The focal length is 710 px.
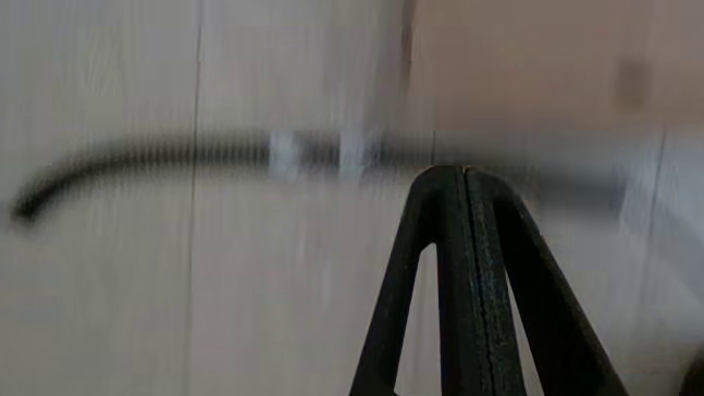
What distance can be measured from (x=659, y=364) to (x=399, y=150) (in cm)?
32.5

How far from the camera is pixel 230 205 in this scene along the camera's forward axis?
0.656 meters

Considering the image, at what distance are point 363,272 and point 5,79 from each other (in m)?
0.360

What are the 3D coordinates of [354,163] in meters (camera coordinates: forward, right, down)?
(0.646, 0.003, -0.031)

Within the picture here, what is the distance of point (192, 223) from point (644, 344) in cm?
44.1

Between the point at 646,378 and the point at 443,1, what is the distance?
1.333ft

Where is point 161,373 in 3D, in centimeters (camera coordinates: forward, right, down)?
(67.6, -17.8, 16.5)

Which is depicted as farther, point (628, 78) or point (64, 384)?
point (64, 384)

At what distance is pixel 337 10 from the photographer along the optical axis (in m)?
0.632

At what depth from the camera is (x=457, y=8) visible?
0.531 metres

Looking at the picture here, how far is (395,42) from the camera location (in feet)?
2.072

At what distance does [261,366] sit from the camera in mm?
672

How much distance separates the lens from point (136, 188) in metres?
0.657

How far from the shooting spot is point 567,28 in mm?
501

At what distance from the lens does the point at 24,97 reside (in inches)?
25.62

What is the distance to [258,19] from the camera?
635 mm

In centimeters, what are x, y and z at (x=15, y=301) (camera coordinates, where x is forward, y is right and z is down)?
(67.3, -30.9, 9.6)

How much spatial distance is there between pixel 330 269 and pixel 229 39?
8.84 inches

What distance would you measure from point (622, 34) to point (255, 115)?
1.048 ft
